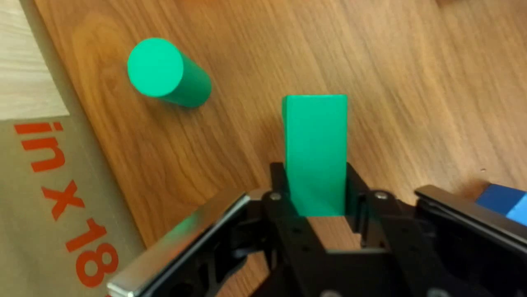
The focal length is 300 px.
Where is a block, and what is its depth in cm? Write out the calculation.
Position in the image: (316, 144)
Edge pixels: (314, 95), (314, 216)
Apparent size = 216 - 95 = 121 px
True size: about 6.2 cm
Distance = focal length * true size / apparent size = 300 * 6.2 / 121 = 15.4 cm
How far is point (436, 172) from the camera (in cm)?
21.5
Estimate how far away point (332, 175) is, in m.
0.154
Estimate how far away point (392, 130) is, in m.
0.216
